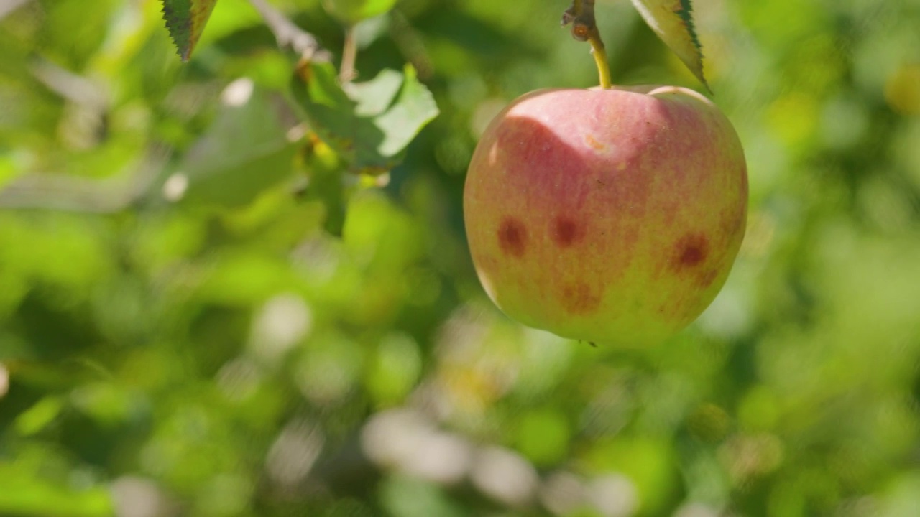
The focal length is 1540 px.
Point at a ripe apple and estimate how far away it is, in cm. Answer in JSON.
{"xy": [607, 210], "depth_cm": 38.7}
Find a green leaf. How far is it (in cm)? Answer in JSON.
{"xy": [366, 115], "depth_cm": 43.9}
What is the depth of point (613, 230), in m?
0.39
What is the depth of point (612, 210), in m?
0.39
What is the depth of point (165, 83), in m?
0.64
